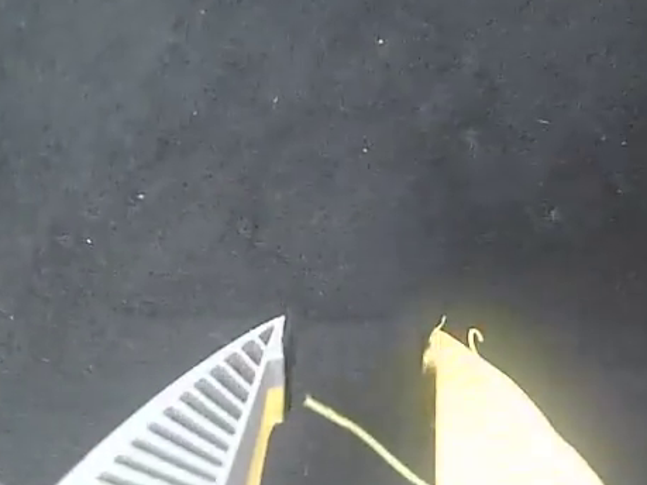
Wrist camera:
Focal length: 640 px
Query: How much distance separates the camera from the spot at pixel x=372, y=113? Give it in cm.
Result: About 16.5 cm.
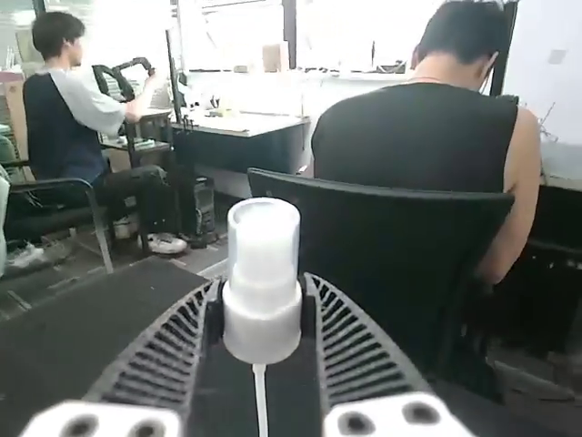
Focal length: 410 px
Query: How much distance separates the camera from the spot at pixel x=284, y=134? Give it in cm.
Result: About 229.8 cm.
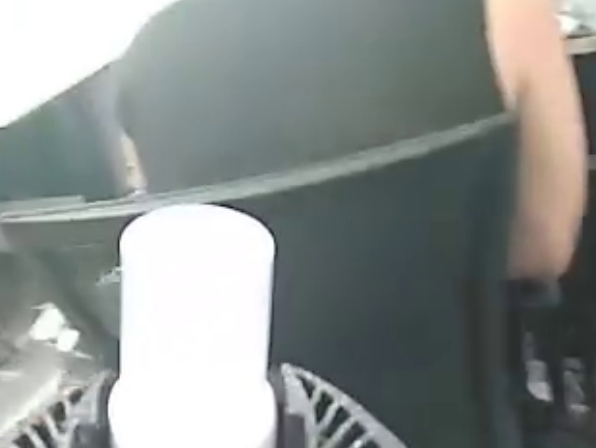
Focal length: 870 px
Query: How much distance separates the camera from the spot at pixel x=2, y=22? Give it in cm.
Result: About 252.3 cm.
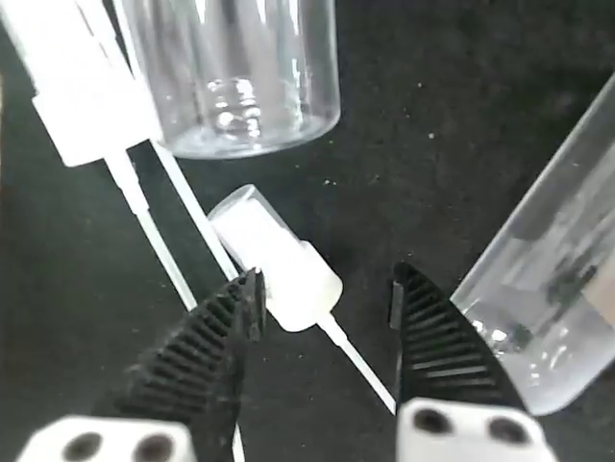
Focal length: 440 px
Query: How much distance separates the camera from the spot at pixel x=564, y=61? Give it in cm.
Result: About 11.5 cm.
